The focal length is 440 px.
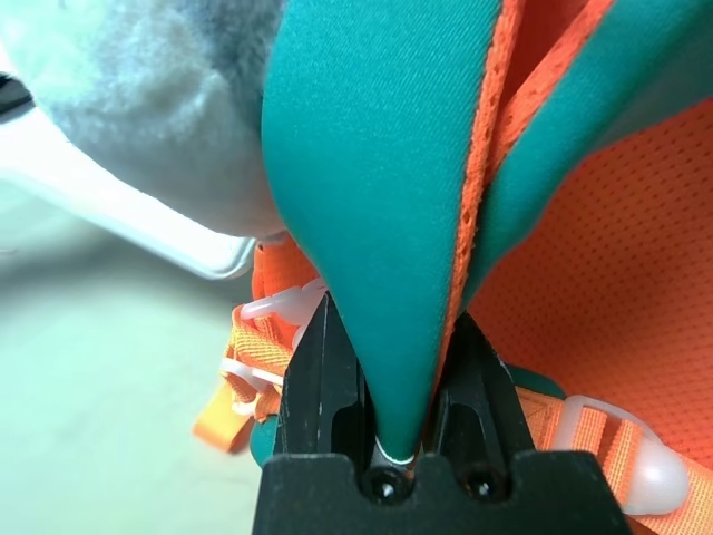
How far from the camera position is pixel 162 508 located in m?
0.228

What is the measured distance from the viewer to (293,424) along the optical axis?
7.7 cm

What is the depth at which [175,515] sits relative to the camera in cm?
22.5

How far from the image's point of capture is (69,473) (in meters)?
0.246
